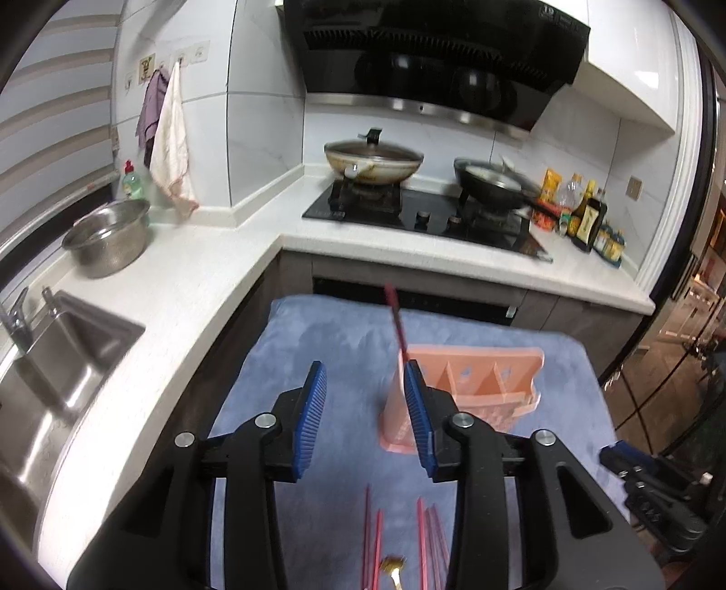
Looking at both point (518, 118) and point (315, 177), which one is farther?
point (315, 177)

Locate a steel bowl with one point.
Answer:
(109,240)

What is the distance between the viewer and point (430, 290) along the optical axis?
2.343 feet

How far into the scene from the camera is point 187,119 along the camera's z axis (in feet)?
1.603

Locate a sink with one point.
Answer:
[55, 363]

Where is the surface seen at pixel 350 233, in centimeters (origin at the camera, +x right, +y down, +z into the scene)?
(-3.4, -15.1, 68.2)

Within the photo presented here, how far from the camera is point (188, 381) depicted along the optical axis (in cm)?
34.5

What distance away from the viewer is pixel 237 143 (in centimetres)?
57.8

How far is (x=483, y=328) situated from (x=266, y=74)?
0.880 m

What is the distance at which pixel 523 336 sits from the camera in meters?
0.519

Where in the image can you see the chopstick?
(397,317)

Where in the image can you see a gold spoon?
(393, 572)

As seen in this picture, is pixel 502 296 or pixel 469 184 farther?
pixel 469 184

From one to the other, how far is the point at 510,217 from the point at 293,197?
0.766 meters

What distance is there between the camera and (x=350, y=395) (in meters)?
0.394

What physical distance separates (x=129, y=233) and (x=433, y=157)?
107.8cm

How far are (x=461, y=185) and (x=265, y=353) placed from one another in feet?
2.531

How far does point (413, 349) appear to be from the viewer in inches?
11.47

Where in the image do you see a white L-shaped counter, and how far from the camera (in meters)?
[182,290], 0.447 meters

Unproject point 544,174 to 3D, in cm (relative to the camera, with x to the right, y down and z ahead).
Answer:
(79.6, -52.8, 96.1)

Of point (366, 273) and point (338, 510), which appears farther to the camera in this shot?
point (366, 273)

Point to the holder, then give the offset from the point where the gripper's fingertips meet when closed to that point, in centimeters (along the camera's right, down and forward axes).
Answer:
(477, 385), offset (14.7, 8.3, 19.6)

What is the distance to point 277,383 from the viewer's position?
1.297 ft
